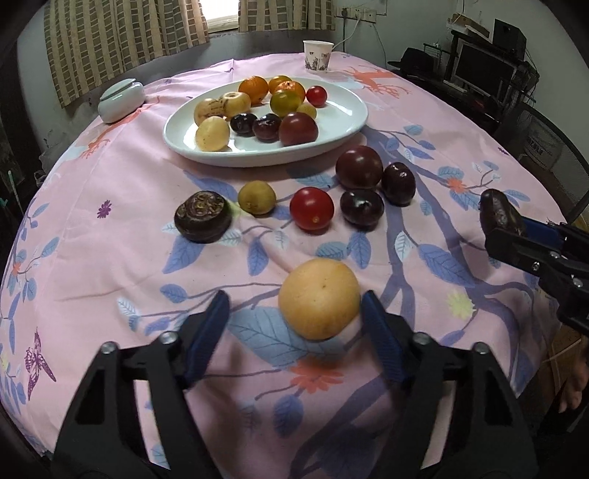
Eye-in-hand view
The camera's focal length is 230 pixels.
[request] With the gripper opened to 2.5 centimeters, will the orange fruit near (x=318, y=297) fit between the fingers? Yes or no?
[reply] No.
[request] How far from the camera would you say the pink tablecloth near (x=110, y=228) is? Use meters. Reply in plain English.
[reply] Looking through the camera, the pink tablecloth near (x=110, y=228) is about 0.173 meters away.
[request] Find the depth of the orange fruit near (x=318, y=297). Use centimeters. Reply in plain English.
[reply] In camera coordinates, the orange fruit near (x=318, y=297) has a depth of 10.5 centimeters.
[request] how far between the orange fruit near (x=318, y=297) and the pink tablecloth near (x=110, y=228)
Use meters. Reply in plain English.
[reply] The direct distance between the orange fruit near (x=318, y=297) and the pink tablecloth near (x=110, y=228) works out to 0.211 meters.
